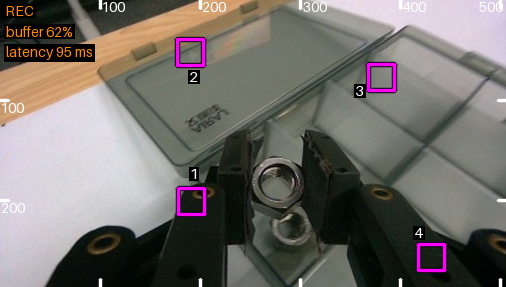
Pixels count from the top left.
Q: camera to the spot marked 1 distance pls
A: 2.6 inches
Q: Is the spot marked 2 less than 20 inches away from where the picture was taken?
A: Yep
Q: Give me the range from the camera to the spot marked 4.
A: 1.8 inches
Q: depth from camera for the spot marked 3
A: 7.1 inches
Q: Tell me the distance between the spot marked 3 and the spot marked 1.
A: 6.6 inches
